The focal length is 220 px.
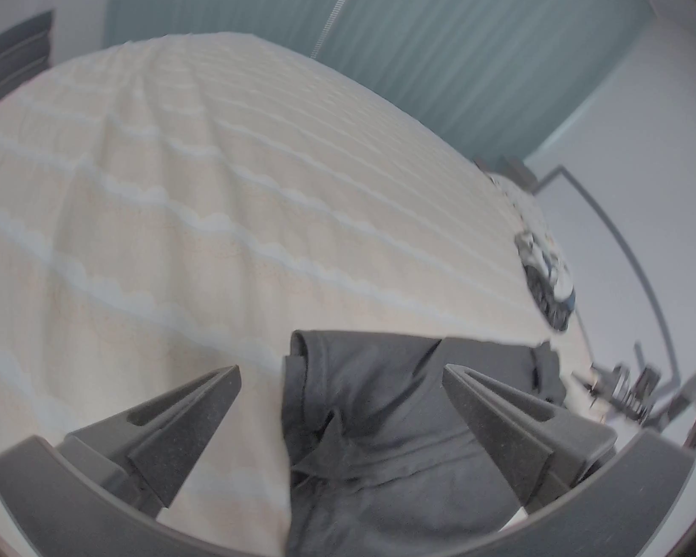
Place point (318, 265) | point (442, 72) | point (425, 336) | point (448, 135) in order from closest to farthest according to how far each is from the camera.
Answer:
1. point (318, 265)
2. point (425, 336)
3. point (442, 72)
4. point (448, 135)

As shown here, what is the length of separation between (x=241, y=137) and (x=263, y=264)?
6.70 inches

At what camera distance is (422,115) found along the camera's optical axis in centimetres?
112.5

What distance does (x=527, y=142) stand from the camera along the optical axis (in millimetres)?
1221

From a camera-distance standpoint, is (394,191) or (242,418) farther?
(394,191)

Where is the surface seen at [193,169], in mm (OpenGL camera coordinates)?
(-136, 94, -155)

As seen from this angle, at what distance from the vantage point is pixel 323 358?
13.8 cm

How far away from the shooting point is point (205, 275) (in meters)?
0.127

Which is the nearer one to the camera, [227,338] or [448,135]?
[227,338]

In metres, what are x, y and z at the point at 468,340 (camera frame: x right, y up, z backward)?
(0.137, -0.072, -0.231)

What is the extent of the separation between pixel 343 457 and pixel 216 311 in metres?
0.117

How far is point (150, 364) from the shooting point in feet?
0.287

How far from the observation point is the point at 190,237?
0.131m

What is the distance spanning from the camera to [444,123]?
1.156 m

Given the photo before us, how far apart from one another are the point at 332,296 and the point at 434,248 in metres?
0.192

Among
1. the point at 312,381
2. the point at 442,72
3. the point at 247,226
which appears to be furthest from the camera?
the point at 442,72

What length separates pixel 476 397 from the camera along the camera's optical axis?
68 millimetres

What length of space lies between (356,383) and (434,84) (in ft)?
5.038

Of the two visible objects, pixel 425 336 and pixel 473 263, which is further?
pixel 473 263

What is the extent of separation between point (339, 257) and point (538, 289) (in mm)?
612

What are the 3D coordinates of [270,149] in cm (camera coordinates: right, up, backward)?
(-9.0, 14.9, -22.2)

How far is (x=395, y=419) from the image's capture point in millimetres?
140

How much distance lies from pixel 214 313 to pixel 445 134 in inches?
64.73
